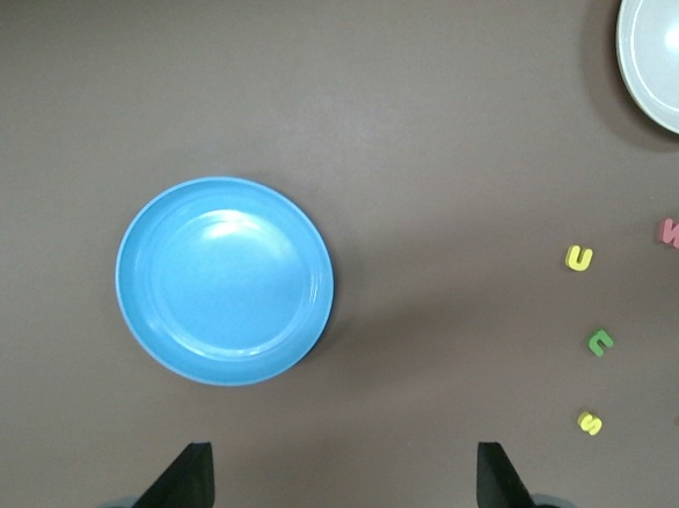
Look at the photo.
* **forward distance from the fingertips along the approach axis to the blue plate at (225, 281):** 0.273 metres
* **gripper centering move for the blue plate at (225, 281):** left 0.134 metres, up 0.039 metres
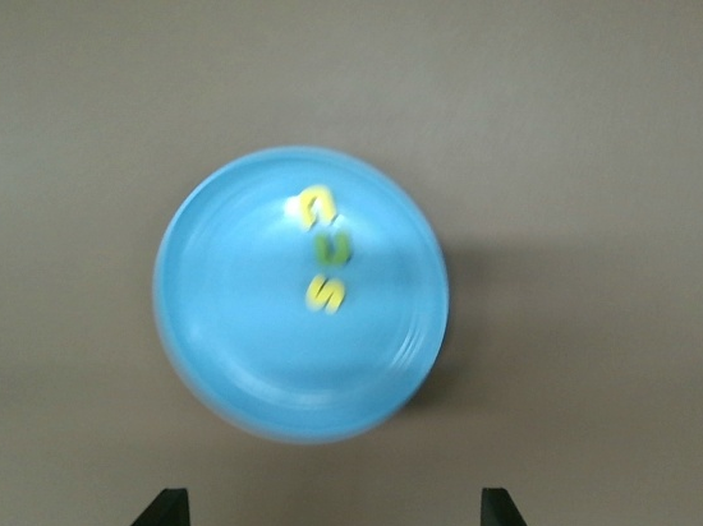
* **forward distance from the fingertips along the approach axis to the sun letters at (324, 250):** 0.181 metres
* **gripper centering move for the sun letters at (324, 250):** left 0.020 metres, up 0.088 metres
